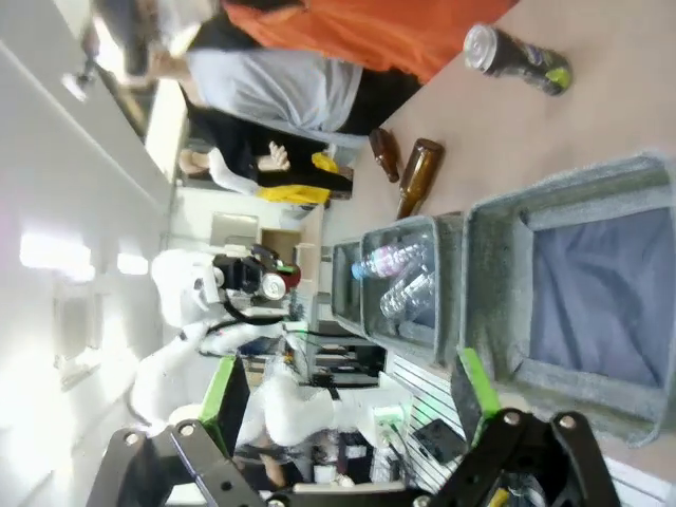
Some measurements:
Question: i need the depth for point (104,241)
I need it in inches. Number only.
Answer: 124.8

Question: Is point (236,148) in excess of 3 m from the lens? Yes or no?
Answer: no

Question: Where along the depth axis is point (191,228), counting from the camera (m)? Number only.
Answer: 5.687

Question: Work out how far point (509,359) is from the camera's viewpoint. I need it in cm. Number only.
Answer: 44.6

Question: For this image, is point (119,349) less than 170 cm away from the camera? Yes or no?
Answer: no

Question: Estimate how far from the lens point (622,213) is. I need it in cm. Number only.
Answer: 30.0

